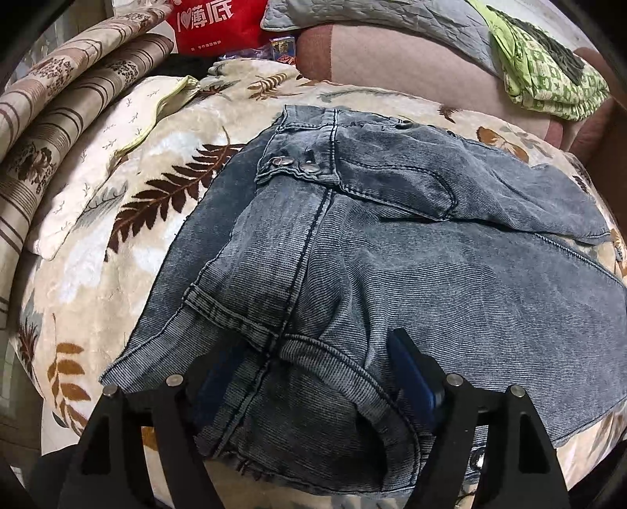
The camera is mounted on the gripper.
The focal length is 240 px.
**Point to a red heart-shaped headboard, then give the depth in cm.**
not visible

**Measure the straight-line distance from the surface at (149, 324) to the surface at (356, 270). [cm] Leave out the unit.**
13.0

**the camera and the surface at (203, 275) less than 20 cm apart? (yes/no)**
yes

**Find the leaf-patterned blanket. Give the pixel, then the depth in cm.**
(129, 188), 16.2 cm

